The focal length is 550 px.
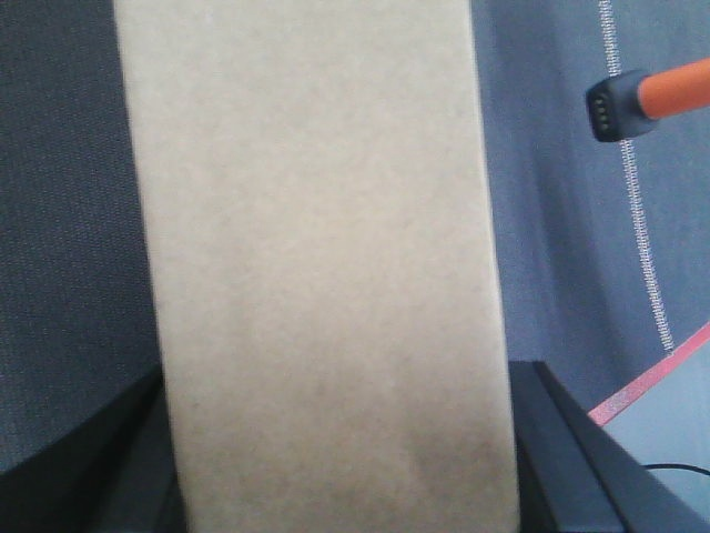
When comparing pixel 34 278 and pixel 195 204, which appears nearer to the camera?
pixel 195 204

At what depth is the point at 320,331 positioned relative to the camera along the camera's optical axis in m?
0.077

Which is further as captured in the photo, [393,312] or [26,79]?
[26,79]

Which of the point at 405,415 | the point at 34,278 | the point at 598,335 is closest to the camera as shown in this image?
the point at 405,415

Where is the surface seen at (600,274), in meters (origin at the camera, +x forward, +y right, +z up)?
(0.560, 0.260, -0.033)

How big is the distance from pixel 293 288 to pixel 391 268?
14 mm

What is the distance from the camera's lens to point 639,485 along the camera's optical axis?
66 mm

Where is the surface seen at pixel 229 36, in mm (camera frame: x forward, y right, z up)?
(76, -16, 28)

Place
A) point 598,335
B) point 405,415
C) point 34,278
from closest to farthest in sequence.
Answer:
point 405,415, point 34,278, point 598,335

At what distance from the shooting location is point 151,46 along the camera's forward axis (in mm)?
77

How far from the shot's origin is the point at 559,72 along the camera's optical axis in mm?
535

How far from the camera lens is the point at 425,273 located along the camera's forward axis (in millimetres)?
77

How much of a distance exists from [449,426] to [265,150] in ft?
0.150

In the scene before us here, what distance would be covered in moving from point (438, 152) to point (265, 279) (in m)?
0.030

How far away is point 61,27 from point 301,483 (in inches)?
10.47

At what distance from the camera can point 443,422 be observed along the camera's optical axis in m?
0.076

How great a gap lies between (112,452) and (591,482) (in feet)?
0.207

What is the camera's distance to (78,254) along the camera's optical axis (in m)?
0.263

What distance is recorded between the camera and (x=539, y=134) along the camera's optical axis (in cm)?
50.6

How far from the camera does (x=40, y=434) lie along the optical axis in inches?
9.83

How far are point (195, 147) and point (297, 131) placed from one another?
14 mm

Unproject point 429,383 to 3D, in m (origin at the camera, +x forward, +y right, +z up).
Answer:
(0.076, 0.012, -0.020)

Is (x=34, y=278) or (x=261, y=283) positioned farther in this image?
(x=34, y=278)
